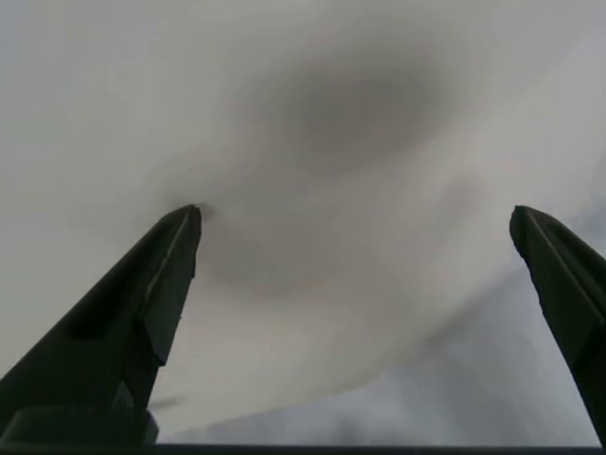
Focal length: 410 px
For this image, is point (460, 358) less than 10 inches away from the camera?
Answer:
No
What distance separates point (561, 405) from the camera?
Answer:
Approx. 22 inches
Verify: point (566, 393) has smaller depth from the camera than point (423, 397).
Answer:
Yes
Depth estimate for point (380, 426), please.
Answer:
Approx. 26 inches
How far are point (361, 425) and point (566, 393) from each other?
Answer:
Approx. 12 inches
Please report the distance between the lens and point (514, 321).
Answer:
Approx. 24 inches
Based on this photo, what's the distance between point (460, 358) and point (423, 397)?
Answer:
Approx. 3 inches
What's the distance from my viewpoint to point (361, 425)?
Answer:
Approx. 27 inches
